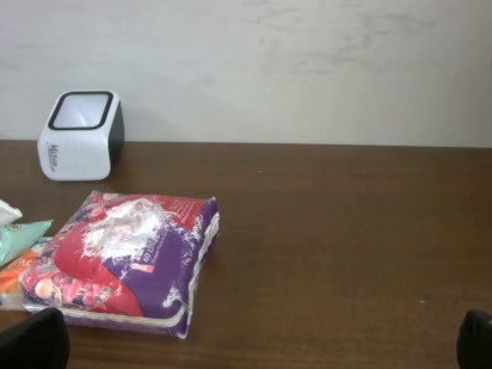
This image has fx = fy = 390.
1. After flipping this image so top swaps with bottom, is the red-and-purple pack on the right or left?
left
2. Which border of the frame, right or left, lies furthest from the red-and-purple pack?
right
